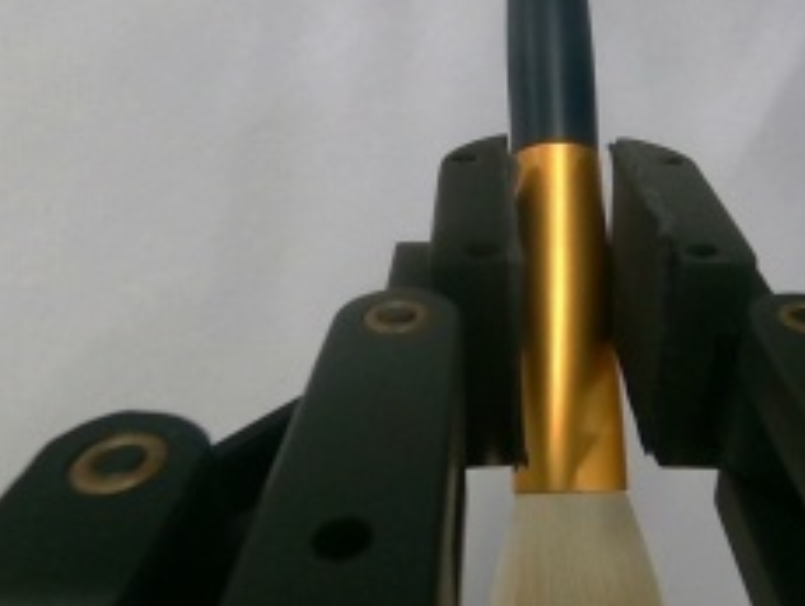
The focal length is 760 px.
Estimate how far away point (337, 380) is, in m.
0.070
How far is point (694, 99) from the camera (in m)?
0.203
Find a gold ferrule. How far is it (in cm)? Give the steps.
Pixel: (572, 387)
Opposite edges: (570, 145), (570, 488)
Span in pixels = 488 - 145 = 343 px
Actual span ~ 4.7 cm
Distance from the camera = focal length * actual span / span in pixels = 760 * 4.7 / 343 = 10.4 cm
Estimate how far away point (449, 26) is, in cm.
19.8
